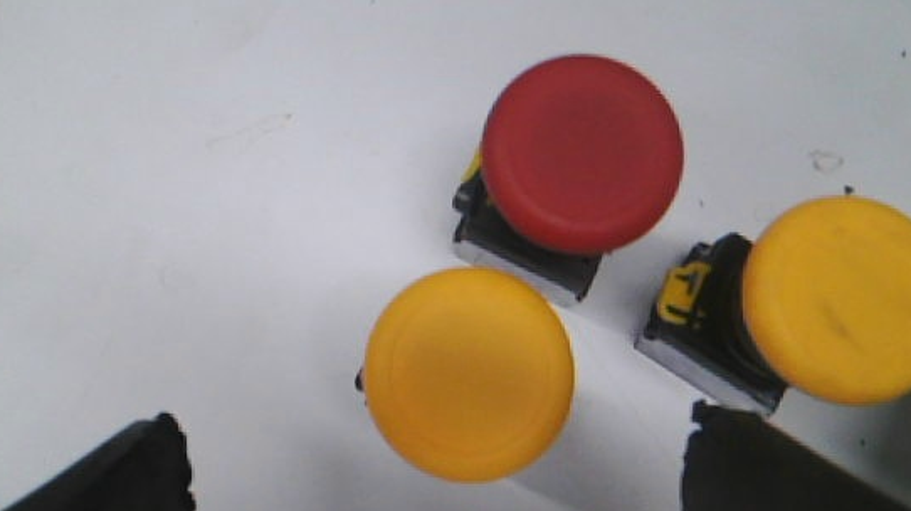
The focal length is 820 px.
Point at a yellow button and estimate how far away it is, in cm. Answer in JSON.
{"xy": [469, 374], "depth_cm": 14.7}
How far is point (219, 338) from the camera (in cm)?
22.2
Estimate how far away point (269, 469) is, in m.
0.216
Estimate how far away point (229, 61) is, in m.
0.236
